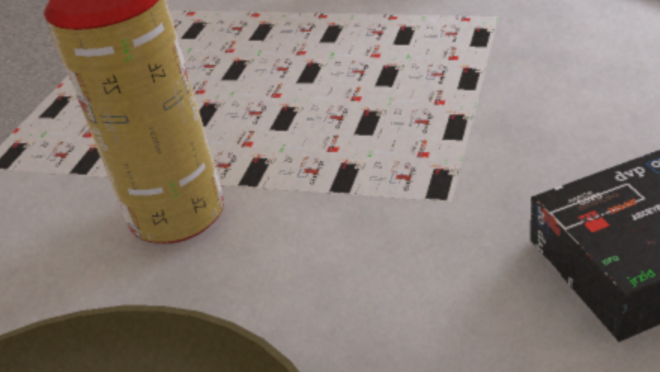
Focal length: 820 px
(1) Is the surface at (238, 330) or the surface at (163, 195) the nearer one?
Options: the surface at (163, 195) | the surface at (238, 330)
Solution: the surface at (238, 330)
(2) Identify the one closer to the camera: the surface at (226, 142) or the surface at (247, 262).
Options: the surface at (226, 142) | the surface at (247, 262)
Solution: the surface at (247, 262)
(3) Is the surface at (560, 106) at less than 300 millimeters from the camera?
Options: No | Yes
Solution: No
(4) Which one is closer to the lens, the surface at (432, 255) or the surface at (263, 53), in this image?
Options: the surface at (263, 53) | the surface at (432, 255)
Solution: the surface at (432, 255)
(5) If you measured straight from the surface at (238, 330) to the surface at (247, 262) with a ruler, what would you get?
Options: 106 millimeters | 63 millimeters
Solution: 106 millimeters
